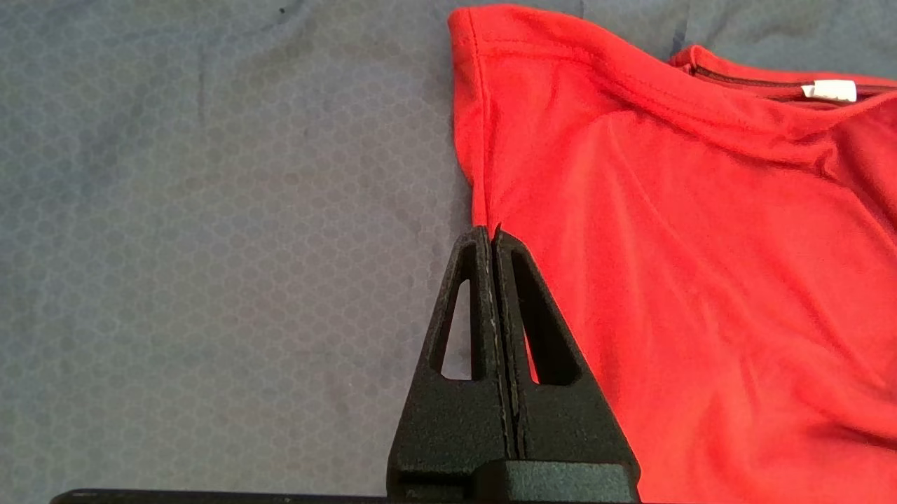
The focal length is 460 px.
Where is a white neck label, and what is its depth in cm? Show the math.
Pixel: (830, 89)
Opposite edges: (803, 91), (856, 91)
Apparent size = 856 − 803 = 53 px
True size ≈ 3.1 cm
Depth = focal length × true size ÷ apparent size = 460 × 3.1 ÷ 53 = 26.9 cm
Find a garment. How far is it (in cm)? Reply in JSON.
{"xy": [666, 245], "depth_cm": 23.8}
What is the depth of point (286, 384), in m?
0.205
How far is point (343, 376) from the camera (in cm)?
21.2
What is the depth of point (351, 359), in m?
0.213
